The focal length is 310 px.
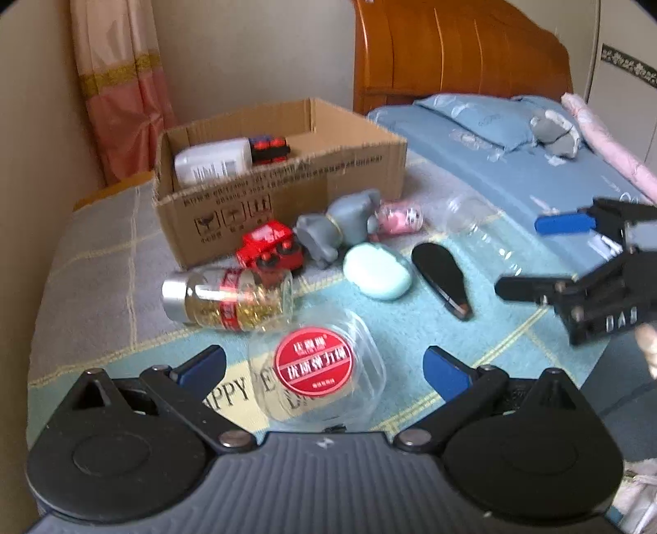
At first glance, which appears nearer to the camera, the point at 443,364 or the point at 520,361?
the point at 443,364

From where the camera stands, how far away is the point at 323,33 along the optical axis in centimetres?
88.5

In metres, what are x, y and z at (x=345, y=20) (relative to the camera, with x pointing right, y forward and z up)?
(0.081, 0.863, 0.974)

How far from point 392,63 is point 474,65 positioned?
46.1 cm

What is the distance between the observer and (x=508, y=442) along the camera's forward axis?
0.052m

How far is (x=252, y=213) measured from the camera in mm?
259

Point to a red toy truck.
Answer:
(271,251)

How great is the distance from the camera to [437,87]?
3.324ft

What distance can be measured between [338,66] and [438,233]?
1.051 meters

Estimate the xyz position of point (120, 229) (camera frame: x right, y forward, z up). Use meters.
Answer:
(-0.252, 0.314, 0.058)

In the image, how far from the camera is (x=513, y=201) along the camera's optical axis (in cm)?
57.7

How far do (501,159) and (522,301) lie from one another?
77.8 cm

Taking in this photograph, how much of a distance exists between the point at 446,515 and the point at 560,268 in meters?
0.338

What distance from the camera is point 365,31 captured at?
0.800 m

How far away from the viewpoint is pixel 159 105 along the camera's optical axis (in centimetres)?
66.4

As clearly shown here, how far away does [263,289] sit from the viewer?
0.202 meters

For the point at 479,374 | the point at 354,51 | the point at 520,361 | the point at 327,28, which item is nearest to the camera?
the point at 479,374

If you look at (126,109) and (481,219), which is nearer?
(481,219)

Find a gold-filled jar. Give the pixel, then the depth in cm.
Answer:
[228, 300], 19.5 cm
